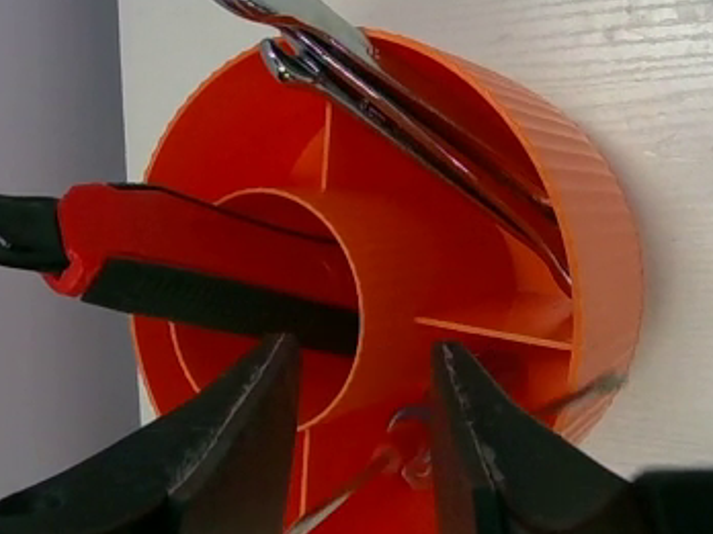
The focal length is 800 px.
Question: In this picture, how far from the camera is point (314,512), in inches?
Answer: Point (314,512) sits about 8.9 in away.

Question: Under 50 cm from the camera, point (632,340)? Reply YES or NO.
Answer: YES

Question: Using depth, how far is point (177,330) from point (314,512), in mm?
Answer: That's roughly 64 mm.

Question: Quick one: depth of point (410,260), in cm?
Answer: It's about 20.3 cm away.

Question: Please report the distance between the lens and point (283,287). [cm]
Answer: It's 19.7 cm away.

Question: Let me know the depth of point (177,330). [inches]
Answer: About 8.5 in.

